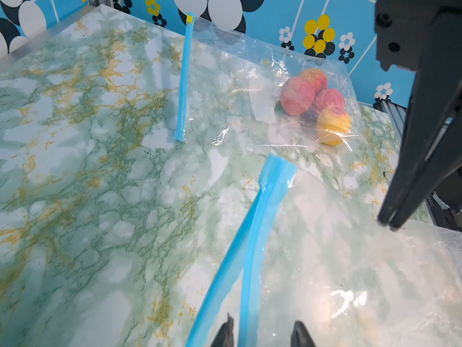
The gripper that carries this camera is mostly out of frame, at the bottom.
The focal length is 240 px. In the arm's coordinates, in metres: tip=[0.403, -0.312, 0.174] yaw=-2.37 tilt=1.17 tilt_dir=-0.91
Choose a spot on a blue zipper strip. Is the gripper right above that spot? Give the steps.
Blue zipper strip: at (179, 135)
Spot straight below the gripper: (256, 335)
Gap right in the picture ≈ -0.084 m
Gap up in the picture ≈ 0.274 m
Picture right, in the arm's axes = (cos(yaw), sin(yaw)) = (cos(-2.37), sin(-2.37)) = (-0.717, -0.697)
Picture up, in the arm's axes = (-sin(yaw), cos(yaw)) = (0.697, -0.717)
Move = gap right × picture right + gap up × picture up = -0.084 × (-0.717, -0.697) + 0.274 × (0.697, -0.717) = (0.251, -0.138) m
Goal = tip + move = (0.403, -0.312) + (0.251, -0.138) = (0.654, -0.450) m
Distance to move = √(0.251² + (-0.138)²) = 0.286 m
Lined up (within 0.02 m)? 0.286 ≥ 0.02, so no
